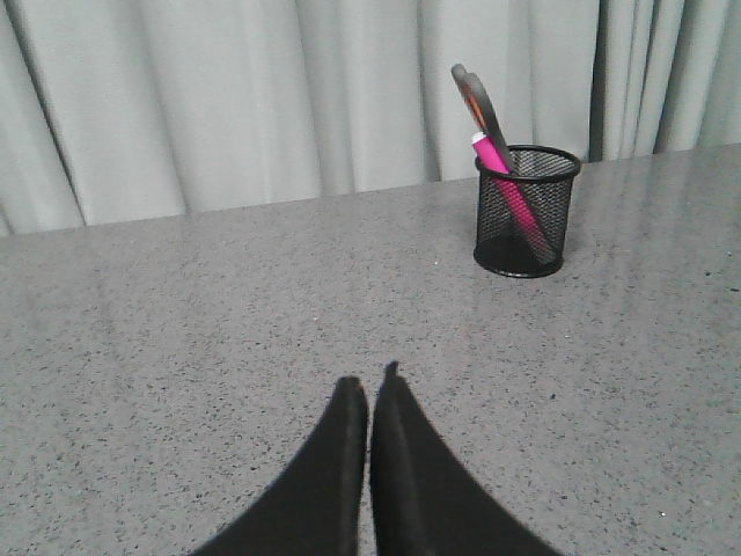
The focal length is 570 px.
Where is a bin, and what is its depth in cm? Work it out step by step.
Pixel: (527, 209)
Edge pixels: (527, 277), (528, 145)
Apparent size = √((528 - 527)² + (277 - 145)²) = 132 px
True size ≈ 12.2 cm
Distance from the camera = focal length · true size / apparent size = 570 · 12.2 / 132 = 52.7 cm
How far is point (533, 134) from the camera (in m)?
0.772
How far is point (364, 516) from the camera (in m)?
0.101
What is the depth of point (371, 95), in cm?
64.3
